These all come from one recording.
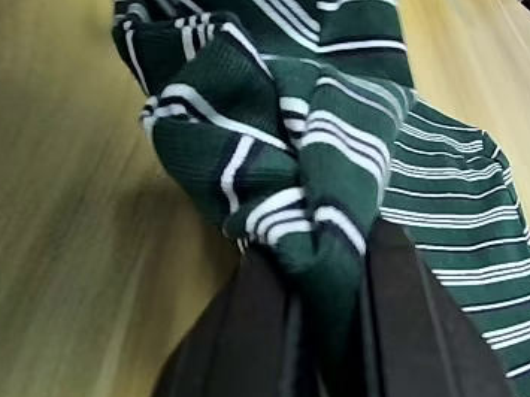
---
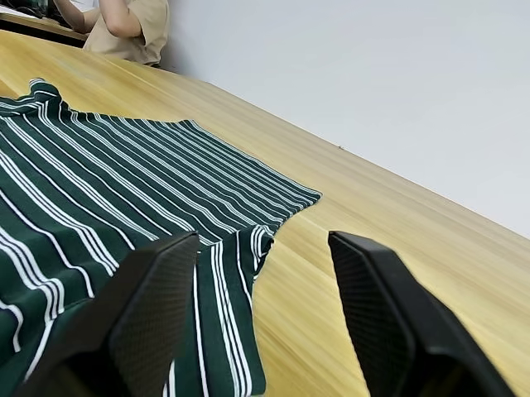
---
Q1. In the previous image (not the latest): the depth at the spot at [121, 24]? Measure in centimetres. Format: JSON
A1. {"answer_cm": 12.4}

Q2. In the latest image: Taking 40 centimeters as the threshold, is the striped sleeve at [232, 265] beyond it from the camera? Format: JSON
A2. {"answer": false}

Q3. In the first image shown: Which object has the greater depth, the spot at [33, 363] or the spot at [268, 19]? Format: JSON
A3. {"answer": "spot at [33, 363]"}

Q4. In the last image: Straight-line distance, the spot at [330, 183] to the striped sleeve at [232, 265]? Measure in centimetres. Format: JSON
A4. {"answer_cm": 33.7}

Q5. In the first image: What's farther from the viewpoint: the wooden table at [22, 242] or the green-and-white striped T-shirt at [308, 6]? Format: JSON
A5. {"answer": "wooden table"}

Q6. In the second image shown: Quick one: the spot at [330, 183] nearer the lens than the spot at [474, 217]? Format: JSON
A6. {"answer": true}

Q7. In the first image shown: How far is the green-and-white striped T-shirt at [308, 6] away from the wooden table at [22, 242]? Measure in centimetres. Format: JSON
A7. {"answer_cm": 11.0}

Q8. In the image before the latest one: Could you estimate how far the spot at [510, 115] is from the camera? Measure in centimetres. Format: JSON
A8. {"answer_cm": 43.5}

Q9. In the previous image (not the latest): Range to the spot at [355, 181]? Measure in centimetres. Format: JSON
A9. {"answer_cm": 8.4}

